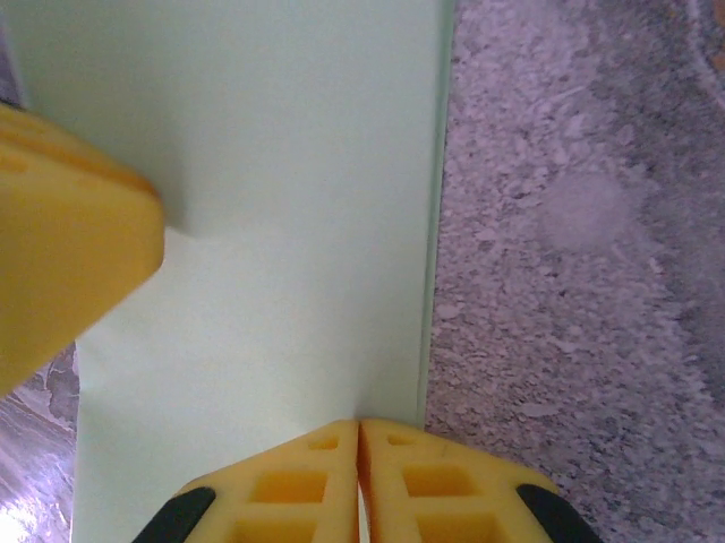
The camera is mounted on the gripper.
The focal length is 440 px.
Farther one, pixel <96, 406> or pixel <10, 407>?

Pixel <10, 407>.

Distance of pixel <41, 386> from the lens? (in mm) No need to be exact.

138 mm.

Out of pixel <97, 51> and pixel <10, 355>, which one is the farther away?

Pixel <97, 51>.

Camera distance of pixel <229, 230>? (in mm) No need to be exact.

91 mm.

